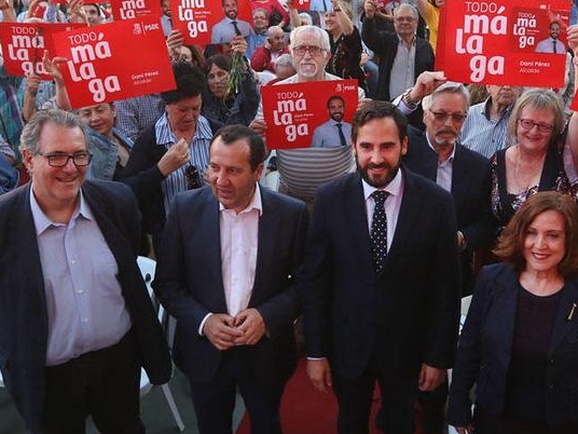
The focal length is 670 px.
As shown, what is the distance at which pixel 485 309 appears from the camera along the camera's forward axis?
253 centimetres

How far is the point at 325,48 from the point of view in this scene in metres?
4.74

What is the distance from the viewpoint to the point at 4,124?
4.94 m

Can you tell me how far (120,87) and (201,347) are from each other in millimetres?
2011

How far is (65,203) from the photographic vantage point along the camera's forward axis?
260 cm

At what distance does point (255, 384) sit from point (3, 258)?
1.15m

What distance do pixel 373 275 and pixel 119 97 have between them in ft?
7.60

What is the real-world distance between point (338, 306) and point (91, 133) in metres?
2.09

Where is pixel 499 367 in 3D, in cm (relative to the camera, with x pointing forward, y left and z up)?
(245, -79, -57)

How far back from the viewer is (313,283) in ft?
9.13

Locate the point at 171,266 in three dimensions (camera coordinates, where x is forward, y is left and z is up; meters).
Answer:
(2.91, 0.50, -0.21)

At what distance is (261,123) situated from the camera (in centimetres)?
427

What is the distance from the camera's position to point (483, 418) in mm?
2611

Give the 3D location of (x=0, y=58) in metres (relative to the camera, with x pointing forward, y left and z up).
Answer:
(5.70, 2.36, 1.30)

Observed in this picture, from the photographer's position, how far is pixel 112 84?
4.25m

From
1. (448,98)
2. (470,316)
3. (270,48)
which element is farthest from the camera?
(270,48)

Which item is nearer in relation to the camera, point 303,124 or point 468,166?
point 468,166

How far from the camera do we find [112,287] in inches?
107

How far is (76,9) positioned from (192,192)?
563cm

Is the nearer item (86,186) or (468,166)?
(86,186)

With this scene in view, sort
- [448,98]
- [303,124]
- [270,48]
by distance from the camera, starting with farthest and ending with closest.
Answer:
[270,48] → [303,124] → [448,98]

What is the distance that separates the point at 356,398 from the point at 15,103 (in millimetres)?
3482

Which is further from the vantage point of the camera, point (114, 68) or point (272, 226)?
point (114, 68)
